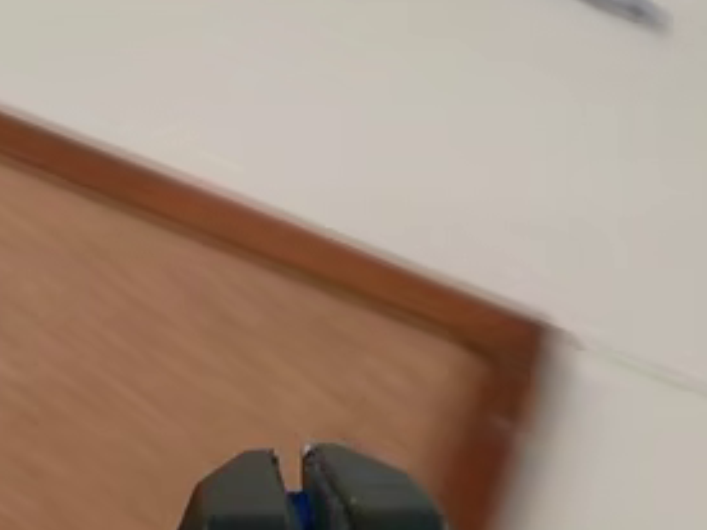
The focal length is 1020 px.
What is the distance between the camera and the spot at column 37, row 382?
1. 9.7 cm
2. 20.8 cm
2
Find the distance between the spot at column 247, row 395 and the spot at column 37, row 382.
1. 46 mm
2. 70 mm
1
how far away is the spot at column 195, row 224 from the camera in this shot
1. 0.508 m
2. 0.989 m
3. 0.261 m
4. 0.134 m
3
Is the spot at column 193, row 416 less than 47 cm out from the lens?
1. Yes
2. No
1
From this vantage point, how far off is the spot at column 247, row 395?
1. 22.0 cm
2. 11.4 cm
1
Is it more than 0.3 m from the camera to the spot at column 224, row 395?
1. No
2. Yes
1
